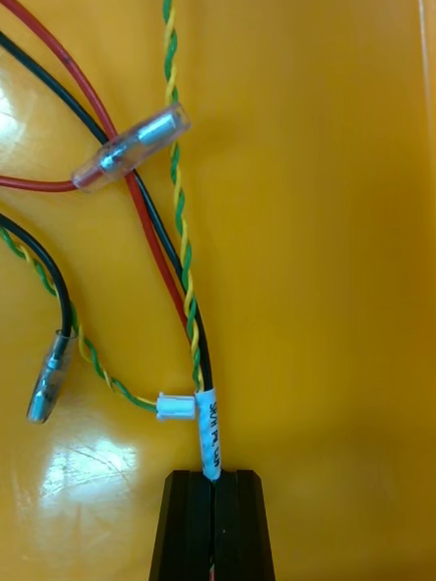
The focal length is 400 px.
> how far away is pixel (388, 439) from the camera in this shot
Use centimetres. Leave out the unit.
9.6
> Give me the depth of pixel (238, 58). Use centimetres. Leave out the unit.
7.2
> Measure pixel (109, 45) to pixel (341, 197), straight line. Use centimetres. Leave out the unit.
5.2
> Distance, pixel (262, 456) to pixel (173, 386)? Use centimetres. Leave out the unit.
2.9
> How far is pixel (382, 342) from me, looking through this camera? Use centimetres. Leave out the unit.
8.9
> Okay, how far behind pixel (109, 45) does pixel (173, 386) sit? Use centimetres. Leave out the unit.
2.1
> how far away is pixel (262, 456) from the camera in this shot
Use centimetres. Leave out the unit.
9.8
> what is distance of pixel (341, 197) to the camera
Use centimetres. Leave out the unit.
7.9
